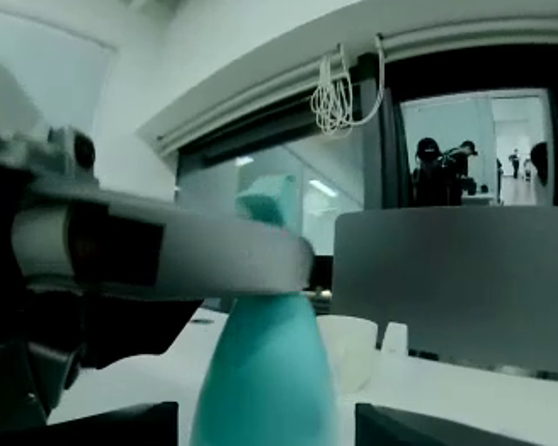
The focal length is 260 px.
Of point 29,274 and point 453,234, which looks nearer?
point 29,274

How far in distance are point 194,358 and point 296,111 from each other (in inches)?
53.00

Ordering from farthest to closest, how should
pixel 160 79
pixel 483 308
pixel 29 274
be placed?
1. pixel 160 79
2. pixel 483 308
3. pixel 29 274

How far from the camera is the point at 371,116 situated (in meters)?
0.886

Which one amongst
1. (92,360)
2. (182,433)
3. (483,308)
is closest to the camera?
(92,360)

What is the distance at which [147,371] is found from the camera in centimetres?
26.8

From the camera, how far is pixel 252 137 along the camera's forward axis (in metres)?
1.569

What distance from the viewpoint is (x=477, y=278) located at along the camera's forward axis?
33.2 cm

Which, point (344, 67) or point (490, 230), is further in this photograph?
point (344, 67)

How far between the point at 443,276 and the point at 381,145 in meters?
0.627

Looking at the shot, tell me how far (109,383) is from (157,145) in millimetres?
1699

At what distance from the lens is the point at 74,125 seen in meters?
1.265

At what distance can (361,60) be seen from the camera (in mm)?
961

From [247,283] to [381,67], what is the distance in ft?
3.365

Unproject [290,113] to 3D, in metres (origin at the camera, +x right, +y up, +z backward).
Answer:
(0.063, 0.607, -1.419)

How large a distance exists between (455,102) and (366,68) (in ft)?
1.366

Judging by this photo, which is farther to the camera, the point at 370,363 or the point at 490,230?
the point at 490,230

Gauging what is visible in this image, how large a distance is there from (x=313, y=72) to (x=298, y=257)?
110.7 centimetres

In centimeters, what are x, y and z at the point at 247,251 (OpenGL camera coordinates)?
(-1.2, -1.1, -10.1)

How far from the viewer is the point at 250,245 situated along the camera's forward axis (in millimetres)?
102

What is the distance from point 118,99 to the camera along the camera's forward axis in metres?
1.462

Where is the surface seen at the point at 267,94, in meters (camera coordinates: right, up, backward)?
(-0.045, 0.588, -1.158)

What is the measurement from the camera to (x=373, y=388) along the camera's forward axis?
0.260 meters
